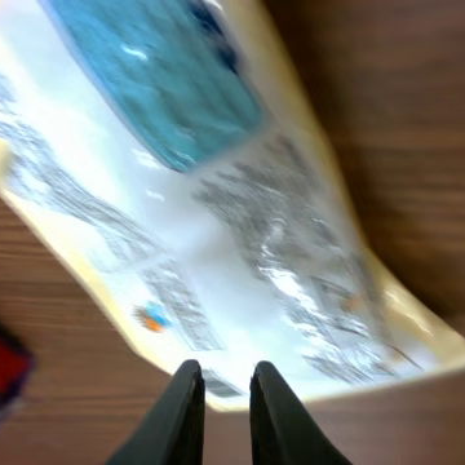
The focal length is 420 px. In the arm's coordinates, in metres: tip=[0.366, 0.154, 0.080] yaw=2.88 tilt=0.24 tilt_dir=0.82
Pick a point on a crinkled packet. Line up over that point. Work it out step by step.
Crinkled packet: pixel (153, 150)
Where the gripper would land: (243, 248)
Offset right in the picture ~ -0.028 m
Offset up in the picture ~ 0.031 m
Picture right, in the arm's axes = (cos(yaw), sin(yaw)) = (cos(2.88), sin(2.88)) = (-0.966, 0.259)
Picture up, in the arm's axes = (-sin(yaw), cos(yaw)) = (-0.259, -0.966)
Move = offset right * picture right + offset up * picture up = -0.028 * (-0.966, 0.259) + 0.031 * (-0.259, -0.966) = (0.019, -0.037) m
New position = tip + move = (0.366, 0.154) + (0.019, -0.037) = (0.385, 0.117) m
Length of the move = sqrt(0.019**2 + (-0.037)**2) = 0.042 m
Lined up before the move (within 0.02 m)? 0.042 >= 0.02, so no
